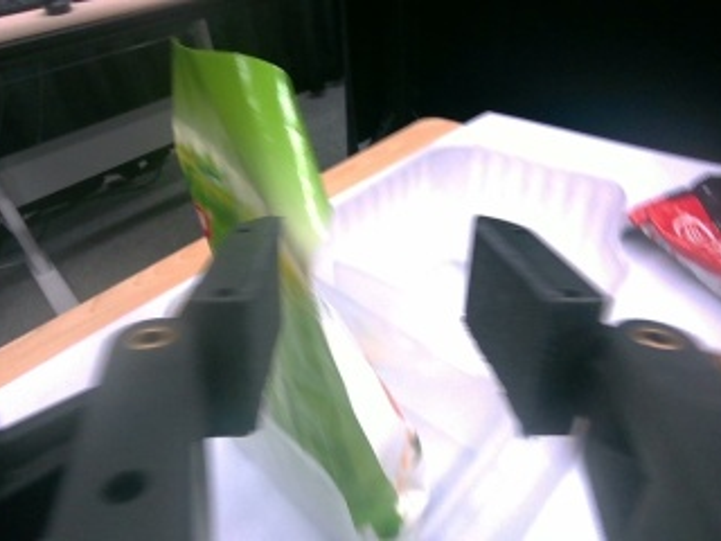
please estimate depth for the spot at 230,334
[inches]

I'd estimate 3.0 inches.

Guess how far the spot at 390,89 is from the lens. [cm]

It's roughly 153.2 centimetres from the lens.

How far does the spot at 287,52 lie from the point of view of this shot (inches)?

About 95.2 inches.

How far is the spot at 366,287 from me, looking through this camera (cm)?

I'd estimate 28.2 centimetres.

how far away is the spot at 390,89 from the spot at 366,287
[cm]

Roughly 138.0 centimetres.

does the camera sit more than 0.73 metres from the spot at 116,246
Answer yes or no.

Yes.

